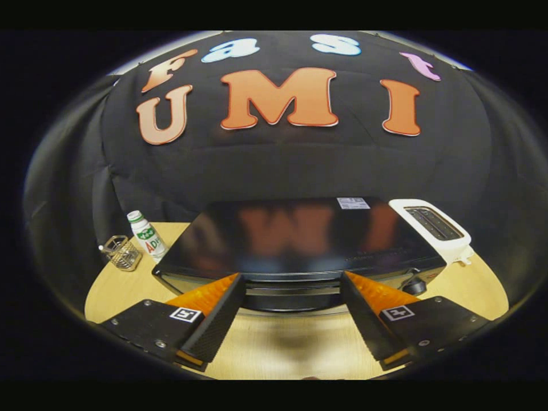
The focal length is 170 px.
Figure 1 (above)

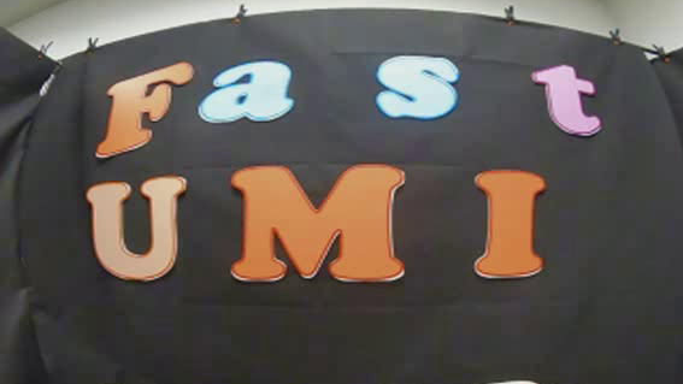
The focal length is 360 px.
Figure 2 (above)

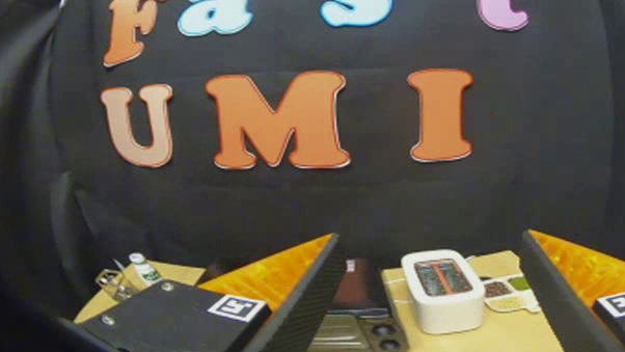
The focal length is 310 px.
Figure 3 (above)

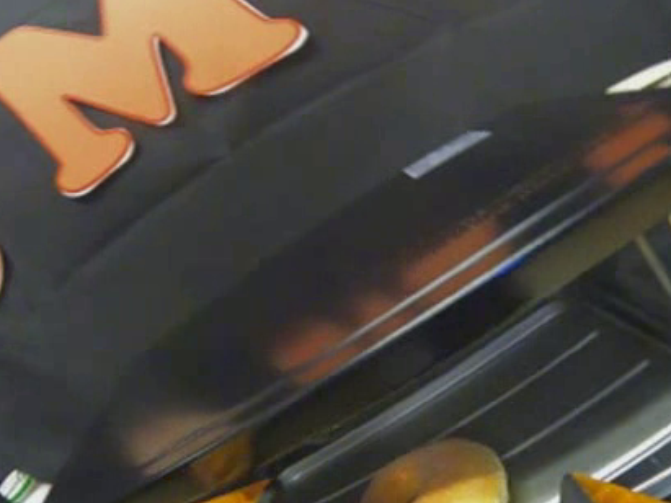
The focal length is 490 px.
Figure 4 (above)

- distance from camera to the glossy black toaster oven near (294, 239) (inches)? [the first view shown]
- approximately 9.0in
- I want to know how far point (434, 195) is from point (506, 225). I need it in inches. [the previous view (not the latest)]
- approximately 10.6in
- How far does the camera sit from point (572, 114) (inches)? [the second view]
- approximately 29.3in
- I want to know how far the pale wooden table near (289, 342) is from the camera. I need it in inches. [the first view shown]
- approximately 8.3in
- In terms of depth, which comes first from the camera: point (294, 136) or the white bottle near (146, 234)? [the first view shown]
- the white bottle near (146, 234)
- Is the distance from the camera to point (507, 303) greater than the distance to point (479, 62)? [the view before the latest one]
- no
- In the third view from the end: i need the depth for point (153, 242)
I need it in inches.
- approximately 32.1in
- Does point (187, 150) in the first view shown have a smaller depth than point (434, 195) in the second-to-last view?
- yes
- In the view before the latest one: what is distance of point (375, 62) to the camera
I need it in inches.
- approximately 28.6in
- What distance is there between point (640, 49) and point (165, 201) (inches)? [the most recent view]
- approximately 28.8in
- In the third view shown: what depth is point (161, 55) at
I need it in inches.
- approximately 31.9in
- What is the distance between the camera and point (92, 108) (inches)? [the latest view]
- approximately 21.4in
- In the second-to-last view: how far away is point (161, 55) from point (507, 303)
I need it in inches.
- approximately 46.0in
